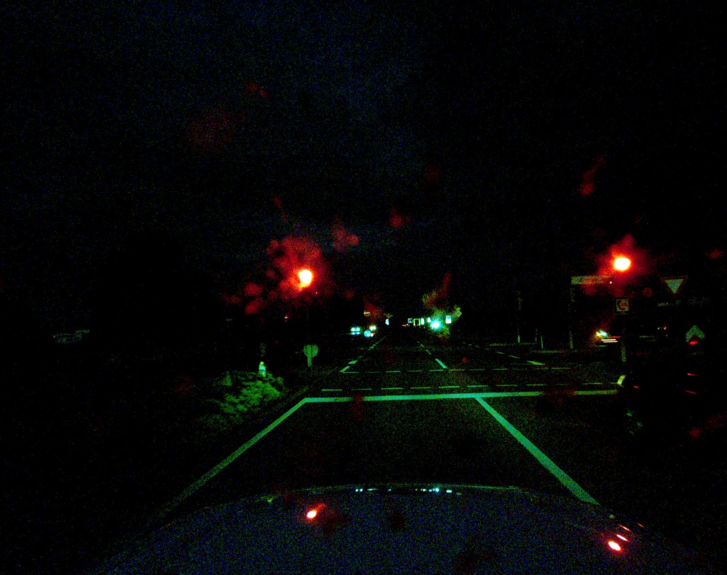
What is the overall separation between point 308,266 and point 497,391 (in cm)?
853

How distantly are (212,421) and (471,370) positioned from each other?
9473 millimetres

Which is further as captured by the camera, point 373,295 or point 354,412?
point 373,295

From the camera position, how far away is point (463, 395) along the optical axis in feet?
27.8

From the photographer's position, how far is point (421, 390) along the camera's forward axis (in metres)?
9.40

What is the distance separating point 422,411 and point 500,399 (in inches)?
69.8

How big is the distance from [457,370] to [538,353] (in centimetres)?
848

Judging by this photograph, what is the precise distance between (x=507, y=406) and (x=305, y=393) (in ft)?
14.8

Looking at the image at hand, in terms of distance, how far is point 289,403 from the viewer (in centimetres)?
822

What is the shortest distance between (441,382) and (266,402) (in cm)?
488

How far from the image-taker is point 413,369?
1396 cm

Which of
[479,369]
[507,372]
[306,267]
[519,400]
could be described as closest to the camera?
[519,400]

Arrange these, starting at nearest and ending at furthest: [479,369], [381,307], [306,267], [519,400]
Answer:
[519,400]
[479,369]
[306,267]
[381,307]

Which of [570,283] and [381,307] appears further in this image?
[381,307]

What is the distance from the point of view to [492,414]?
263 inches

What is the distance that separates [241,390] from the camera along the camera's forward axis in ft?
25.7

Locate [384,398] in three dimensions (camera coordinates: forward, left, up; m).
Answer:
(8.42, -0.44, -2.24)

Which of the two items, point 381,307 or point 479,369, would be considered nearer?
point 479,369

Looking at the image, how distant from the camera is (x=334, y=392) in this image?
9.50 meters

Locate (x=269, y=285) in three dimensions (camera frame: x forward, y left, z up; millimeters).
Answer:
(40651, 8857, 118)

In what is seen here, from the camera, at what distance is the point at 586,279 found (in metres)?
21.0

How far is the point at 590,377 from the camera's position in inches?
427

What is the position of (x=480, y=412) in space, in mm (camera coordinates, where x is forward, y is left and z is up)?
(6842, -1972, -2084)
